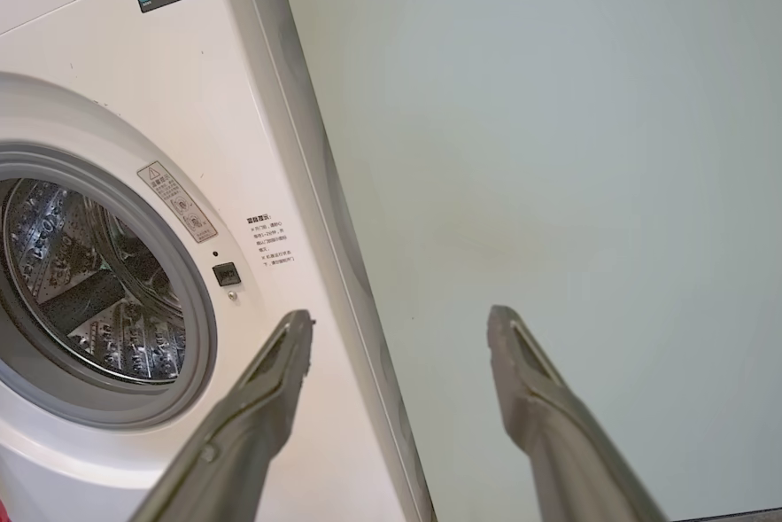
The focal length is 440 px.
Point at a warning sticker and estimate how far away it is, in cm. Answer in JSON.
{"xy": [158, 178], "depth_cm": 39.0}
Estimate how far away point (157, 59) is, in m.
0.334
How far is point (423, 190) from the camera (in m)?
0.363
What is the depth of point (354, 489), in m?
0.503
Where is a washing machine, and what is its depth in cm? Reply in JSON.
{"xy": [91, 225], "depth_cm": 73.5}
